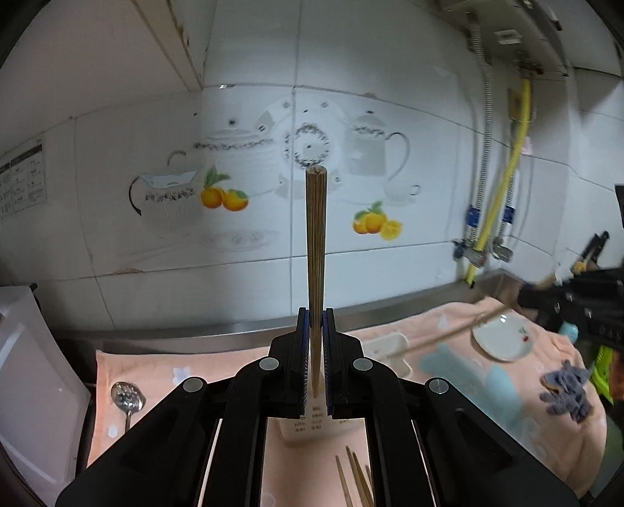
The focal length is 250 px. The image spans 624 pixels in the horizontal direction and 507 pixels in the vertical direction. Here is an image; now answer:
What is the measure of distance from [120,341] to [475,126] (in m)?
0.795

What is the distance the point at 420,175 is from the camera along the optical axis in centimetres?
39.0

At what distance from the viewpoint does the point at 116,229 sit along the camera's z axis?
0.270 m

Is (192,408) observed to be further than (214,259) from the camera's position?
No

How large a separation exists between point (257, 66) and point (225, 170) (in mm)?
151

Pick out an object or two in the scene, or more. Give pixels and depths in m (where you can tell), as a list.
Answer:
- grey rag (565, 388)
- wooden chopstick (315, 234)
- white utensil caddy (388, 342): 0.329 m
- white appliance (25, 374)

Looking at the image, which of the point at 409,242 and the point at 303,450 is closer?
the point at 303,450

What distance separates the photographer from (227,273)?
1.154ft

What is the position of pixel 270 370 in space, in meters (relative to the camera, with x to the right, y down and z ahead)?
(-0.013, 0.037, 0.071)

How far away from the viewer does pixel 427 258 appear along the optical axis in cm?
47.0

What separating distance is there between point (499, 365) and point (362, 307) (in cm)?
36.7

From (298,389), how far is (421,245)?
44.7cm

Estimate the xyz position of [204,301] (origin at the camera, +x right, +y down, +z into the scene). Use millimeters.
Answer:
(-169, 75, 355)

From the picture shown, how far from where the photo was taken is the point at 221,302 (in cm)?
36.5

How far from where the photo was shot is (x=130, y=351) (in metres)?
0.312

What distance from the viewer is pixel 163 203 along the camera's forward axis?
28.4cm

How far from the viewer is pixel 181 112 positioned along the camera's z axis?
0.246m
